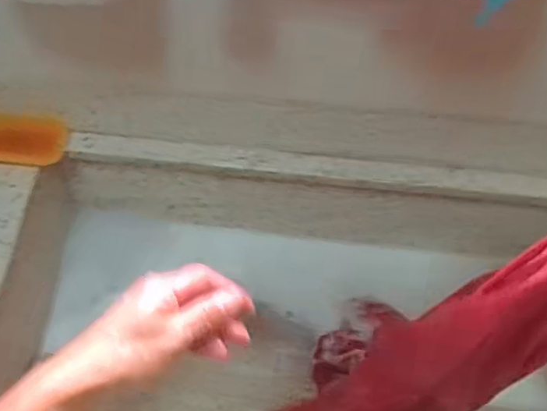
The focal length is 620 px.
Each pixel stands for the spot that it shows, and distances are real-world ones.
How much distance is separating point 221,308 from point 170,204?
413 mm

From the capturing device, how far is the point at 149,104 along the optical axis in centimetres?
63.5

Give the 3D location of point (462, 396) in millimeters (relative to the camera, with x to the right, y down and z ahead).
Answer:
(154, 161, 526)

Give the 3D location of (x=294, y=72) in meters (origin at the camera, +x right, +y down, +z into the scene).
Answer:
(0.015, -0.119, 0.598)

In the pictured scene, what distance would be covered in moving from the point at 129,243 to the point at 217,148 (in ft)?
0.733

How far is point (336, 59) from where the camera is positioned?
0.592 metres

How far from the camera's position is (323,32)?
1.854ft

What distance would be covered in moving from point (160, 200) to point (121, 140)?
11.9 cm

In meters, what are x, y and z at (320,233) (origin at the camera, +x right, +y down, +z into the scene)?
(0.056, 0.039, 0.814)

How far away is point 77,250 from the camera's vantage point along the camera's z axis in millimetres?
783

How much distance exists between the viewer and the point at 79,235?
0.784 m

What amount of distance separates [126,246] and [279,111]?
30.7 centimetres

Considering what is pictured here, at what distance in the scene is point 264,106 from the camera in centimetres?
63.2

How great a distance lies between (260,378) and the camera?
708 mm

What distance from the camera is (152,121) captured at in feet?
2.129

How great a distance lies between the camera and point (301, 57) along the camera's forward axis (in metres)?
0.584
